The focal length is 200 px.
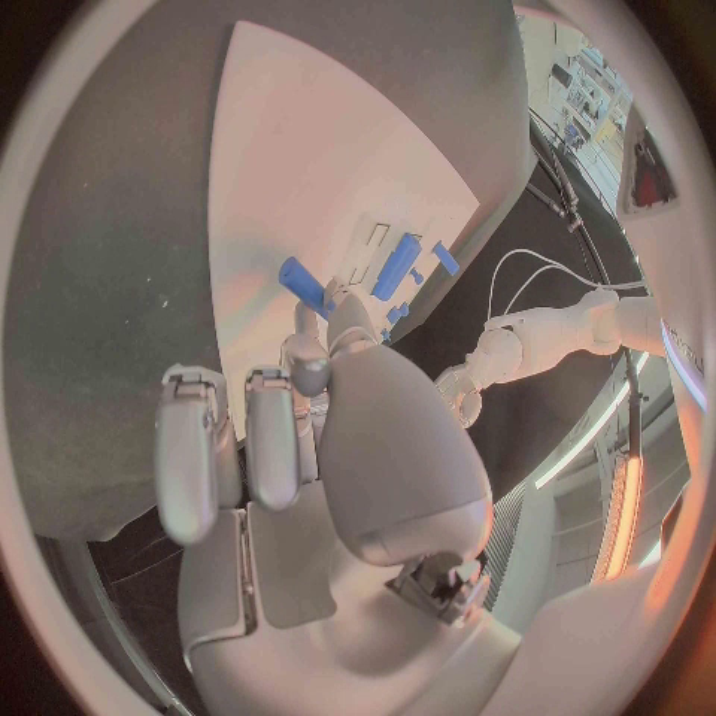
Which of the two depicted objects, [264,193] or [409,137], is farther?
[409,137]

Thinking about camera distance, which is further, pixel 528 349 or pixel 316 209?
pixel 528 349

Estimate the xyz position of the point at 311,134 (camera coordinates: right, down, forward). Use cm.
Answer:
(-1.9, -8.7, 7.5)

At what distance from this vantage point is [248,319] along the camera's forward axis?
0.141 meters

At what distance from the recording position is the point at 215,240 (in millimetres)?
83

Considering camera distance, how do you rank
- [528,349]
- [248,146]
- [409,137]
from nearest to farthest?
[248,146], [409,137], [528,349]

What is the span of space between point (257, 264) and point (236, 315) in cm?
3.6

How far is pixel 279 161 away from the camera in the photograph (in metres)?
0.077

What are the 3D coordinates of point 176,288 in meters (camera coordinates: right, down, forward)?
(-0.096, -0.030, 0.085)

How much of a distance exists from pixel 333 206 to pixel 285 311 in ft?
0.265

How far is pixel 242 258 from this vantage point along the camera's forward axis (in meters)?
0.102

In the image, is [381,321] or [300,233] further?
[381,321]

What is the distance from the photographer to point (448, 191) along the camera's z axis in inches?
7.39

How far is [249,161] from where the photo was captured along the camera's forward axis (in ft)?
0.222

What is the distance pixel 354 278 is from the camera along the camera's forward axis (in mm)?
181

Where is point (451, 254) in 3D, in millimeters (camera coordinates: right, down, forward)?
(213, -174, 375)

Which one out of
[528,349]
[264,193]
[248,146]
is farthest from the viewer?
[528,349]

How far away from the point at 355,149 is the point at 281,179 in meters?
0.047

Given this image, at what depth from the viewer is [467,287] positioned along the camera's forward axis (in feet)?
2.248

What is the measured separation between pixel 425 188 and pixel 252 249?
6.40 inches

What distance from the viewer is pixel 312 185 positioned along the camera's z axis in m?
0.098

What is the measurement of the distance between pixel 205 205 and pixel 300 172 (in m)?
0.050
